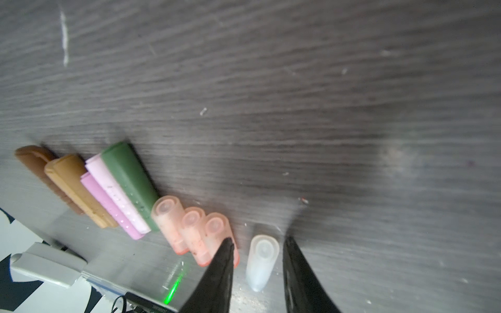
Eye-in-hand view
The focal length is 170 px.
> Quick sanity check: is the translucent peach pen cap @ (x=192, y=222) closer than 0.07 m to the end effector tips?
yes
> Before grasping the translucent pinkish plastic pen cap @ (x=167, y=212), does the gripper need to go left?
yes
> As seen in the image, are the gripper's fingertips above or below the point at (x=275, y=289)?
above
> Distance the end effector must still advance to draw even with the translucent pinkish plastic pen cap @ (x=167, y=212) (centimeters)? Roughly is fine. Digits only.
1
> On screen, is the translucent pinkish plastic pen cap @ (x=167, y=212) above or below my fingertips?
above
